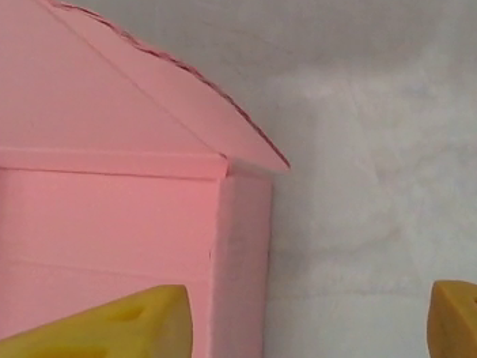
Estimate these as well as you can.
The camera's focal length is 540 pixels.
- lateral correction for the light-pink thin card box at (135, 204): Left
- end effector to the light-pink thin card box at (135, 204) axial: 5 inches
